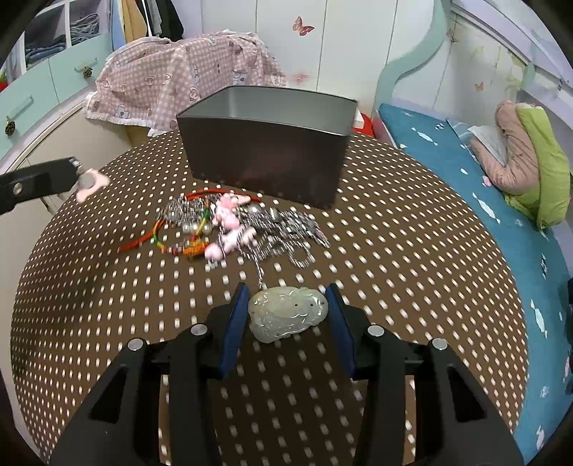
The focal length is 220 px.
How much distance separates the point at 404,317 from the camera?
0.122 m

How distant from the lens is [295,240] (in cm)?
15.9

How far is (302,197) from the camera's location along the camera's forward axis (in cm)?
17.7

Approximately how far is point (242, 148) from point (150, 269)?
0.114 m

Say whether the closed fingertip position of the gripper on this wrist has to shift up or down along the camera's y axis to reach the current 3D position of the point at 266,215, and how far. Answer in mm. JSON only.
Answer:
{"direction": "up", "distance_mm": 49}

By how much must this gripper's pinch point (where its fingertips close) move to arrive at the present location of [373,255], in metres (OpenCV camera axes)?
(0.063, -0.020, 0.024)

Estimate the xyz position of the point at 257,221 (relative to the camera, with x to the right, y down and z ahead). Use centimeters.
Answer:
(-2.0, -0.8, 15.8)

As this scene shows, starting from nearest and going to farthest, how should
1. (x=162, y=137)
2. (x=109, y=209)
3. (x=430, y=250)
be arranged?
(x=430, y=250), (x=109, y=209), (x=162, y=137)

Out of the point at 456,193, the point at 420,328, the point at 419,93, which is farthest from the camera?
the point at 419,93

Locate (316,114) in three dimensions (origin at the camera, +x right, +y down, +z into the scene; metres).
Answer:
(0.022, -0.087, 0.145)

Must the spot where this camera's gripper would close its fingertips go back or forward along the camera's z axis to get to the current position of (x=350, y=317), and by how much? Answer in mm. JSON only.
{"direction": "back", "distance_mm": 43}

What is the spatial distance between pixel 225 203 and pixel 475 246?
9.14 inches

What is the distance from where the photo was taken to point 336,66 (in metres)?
1.027

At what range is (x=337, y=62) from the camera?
1.005m

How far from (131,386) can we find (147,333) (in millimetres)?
83

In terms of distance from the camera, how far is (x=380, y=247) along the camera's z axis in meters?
0.156

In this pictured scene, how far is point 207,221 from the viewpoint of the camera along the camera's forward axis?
161 millimetres

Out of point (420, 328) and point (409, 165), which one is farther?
point (409, 165)

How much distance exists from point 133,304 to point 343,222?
0.171 metres

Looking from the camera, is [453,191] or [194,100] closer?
[453,191]

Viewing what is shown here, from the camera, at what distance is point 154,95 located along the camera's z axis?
23.78 inches

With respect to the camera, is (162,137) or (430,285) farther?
(162,137)

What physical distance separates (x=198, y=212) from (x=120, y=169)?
17.4 centimetres

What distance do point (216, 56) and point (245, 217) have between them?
867mm

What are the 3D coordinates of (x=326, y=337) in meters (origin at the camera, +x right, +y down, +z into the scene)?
(0.024, 0.061, 0.117)

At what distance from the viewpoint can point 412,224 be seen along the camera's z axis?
6.75 inches

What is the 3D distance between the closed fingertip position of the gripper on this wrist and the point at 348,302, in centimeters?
3.9
